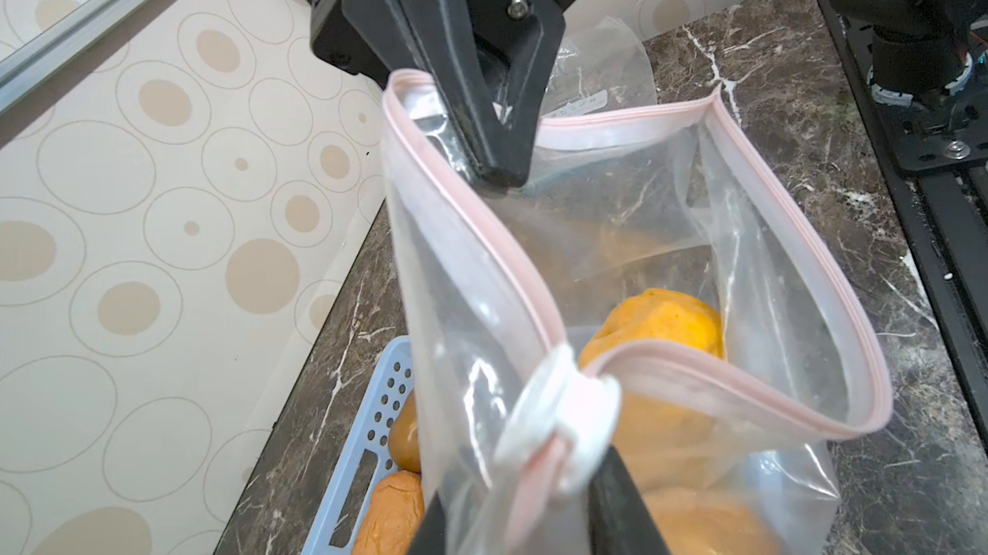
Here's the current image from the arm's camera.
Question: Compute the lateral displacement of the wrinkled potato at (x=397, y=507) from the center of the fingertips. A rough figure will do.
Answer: Close to 0.11 m left.

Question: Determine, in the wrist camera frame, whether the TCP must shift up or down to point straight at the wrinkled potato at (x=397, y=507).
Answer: It has to go down to point at the wrinkled potato at (x=397, y=507).

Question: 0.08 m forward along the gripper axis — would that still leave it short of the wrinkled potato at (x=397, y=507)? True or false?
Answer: True.

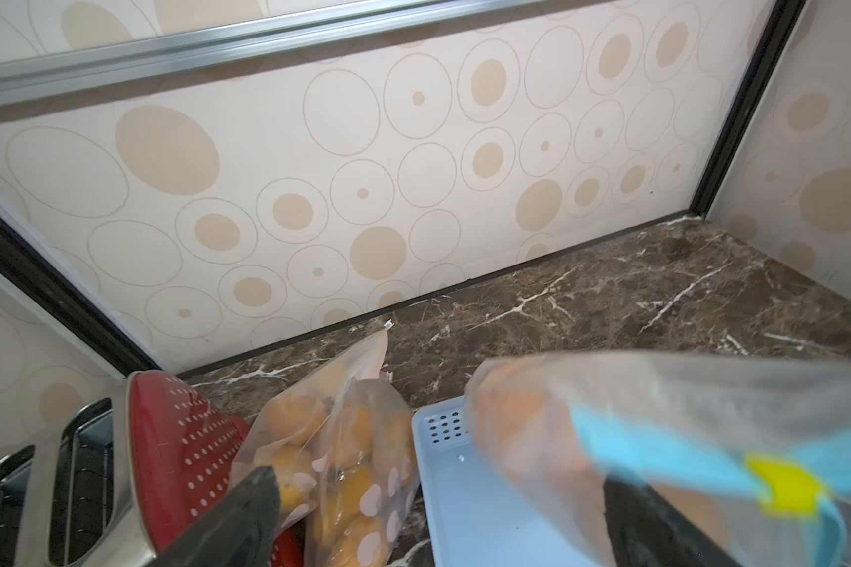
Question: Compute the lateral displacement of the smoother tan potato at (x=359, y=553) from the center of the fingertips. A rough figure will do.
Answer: Close to 0.07 m left.

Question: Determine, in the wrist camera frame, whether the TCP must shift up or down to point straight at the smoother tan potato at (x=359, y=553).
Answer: It has to go down to point at the smoother tan potato at (x=359, y=553).

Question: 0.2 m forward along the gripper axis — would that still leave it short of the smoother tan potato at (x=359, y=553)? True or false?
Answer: False.

